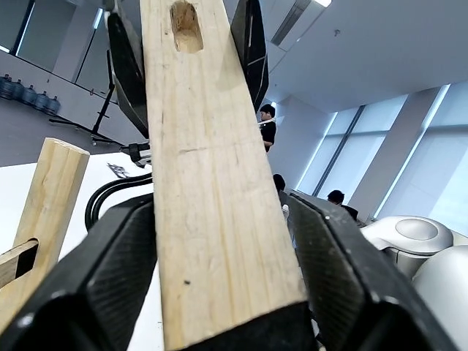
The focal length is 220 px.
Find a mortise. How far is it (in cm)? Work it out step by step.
Location: (186, 26)
Edge pixels: (171, 29), (198, 24)
Span in pixels = sqrt((198 - 171)^2 + (29 - 24)^2) = 27 px
Actual span ≈ 1.4 cm
Depth = focal length * actual span / span in pixels = 220 * 1.4 / 27 = 11.4 cm
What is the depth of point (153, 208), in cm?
8.0
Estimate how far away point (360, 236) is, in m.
0.061
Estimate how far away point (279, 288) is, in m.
0.070
